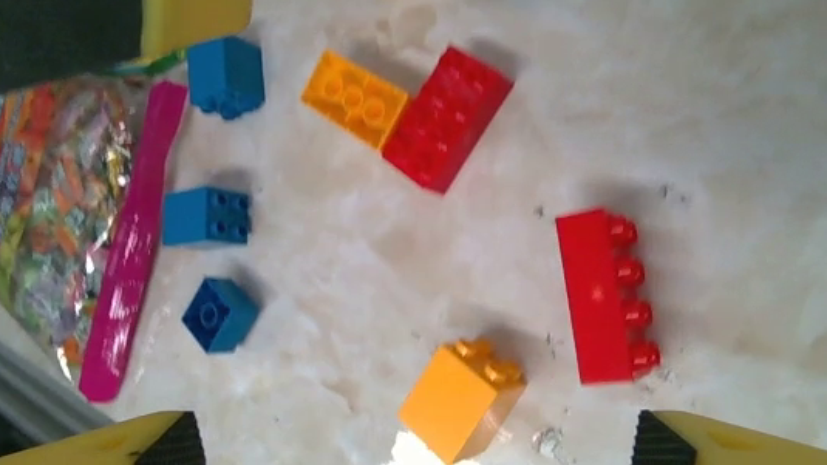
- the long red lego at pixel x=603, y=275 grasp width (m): 0.025
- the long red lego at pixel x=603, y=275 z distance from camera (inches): 8.7
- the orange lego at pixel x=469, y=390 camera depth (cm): 24.3
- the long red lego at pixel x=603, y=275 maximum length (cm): 6.2
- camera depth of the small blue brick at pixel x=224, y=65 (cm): 35.2
